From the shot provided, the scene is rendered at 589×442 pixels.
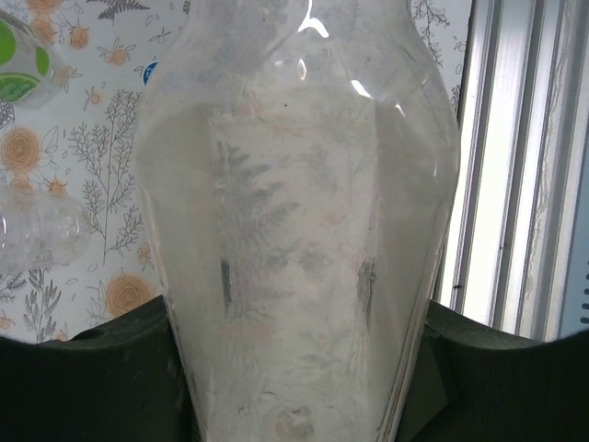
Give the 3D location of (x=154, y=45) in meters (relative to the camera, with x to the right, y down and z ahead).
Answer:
(-0.119, -0.153, 0.311)

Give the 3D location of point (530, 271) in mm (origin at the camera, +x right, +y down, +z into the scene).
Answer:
(182, 38, 271)

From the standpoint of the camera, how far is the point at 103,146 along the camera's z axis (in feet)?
1.046

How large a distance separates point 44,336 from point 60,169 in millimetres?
154

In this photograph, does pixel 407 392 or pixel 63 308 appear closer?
pixel 407 392

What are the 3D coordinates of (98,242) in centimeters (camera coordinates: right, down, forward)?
(-17.2, 1.9, 32.0)

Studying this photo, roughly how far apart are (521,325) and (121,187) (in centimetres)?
34.6

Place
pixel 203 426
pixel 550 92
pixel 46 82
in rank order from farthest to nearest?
pixel 46 82
pixel 550 92
pixel 203 426

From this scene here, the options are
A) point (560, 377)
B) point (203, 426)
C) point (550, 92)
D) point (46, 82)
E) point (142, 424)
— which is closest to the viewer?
point (560, 377)

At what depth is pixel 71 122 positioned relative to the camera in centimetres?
32.3

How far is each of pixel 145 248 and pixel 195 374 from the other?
247mm

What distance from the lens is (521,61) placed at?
27.1cm

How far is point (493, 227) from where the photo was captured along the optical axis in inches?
10.83

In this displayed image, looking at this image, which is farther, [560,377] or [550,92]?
[550,92]

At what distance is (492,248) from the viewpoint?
0.903ft

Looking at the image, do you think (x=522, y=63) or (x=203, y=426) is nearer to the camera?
(x=203, y=426)

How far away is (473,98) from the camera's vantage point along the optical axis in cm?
27.6

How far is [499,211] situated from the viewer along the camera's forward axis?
274 millimetres

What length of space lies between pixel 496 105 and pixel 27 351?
1.037 feet

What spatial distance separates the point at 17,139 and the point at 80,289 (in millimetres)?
152

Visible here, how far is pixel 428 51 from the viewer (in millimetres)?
281

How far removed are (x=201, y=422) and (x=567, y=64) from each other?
333mm

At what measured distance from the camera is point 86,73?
12.63 inches
